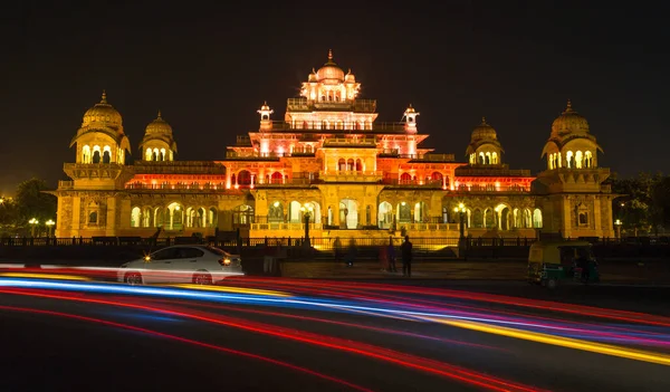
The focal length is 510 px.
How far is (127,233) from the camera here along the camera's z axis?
2223 inches

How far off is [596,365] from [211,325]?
6.94m

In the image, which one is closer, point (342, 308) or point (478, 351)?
point (478, 351)

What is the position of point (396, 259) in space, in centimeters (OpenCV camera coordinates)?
(404, 415, 3319)

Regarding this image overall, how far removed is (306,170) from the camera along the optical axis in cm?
5609

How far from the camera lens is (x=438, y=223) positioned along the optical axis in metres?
46.2

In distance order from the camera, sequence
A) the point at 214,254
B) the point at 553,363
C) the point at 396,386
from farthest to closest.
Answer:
1. the point at 214,254
2. the point at 553,363
3. the point at 396,386

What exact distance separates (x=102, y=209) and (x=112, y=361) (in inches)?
2072

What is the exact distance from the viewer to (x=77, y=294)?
578 inches

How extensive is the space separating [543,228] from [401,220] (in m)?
18.8

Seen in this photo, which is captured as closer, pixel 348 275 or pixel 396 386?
pixel 396 386

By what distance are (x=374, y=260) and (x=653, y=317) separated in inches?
868

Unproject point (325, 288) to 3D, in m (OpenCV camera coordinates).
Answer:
(-0.31, 3.05, 16.77)

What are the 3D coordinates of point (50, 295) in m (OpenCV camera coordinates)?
(-8.14, 2.85, 14.59)

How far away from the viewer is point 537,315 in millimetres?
11922

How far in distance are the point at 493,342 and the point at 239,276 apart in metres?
10.8

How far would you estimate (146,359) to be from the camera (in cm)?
777

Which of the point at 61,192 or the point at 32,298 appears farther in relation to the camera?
the point at 61,192

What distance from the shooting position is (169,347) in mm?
8461

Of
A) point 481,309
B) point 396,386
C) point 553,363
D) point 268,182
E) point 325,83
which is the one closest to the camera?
point 396,386

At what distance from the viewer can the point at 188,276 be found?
54.2ft

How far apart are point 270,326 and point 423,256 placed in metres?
26.3

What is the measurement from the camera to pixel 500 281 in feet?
65.5
